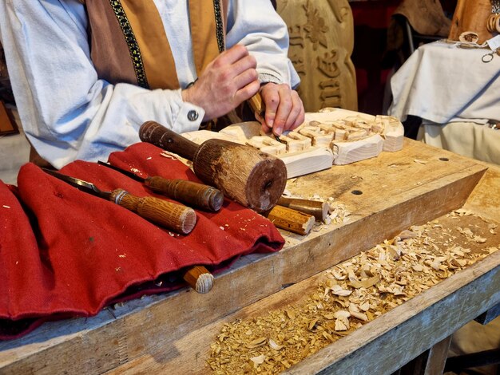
the chisel with wooden handle near (140,205) camera depth ... 99.1 cm
estimated depth of the wooden mallet near (227,166) ... 102.3 cm
lens-to-point at (490,265) distance ... 102.1 cm
viewer distance to the point at (214,304) ... 98.0 cm
depth order the point at (8,305) vs the point at (156,50) - farther ... the point at (156,50)
d(the chisel with wooden handle near (140,205), the wooden mallet near (227,166)) ... 14.0 cm
